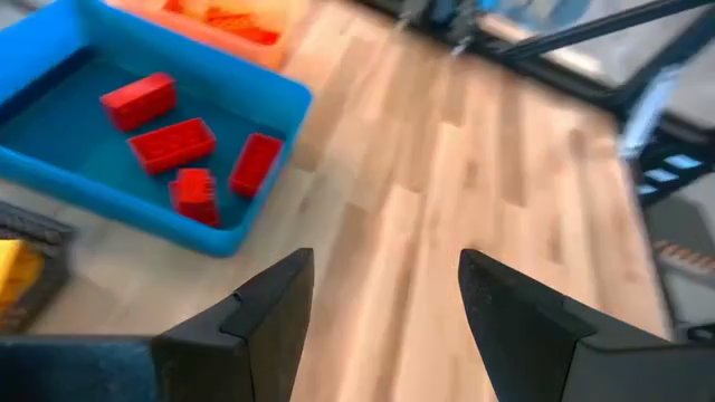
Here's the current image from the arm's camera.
the spot at pixel (635, 333) depth (from camera) ... 6 centimeters
the spot at pixel (469, 317) observed depth ... 10 centimeters
depth reading for the spot at pixel (336, 275) ... 34 centimeters
distance from camera to the spot at pixel (521, 309) ... 7 centimeters
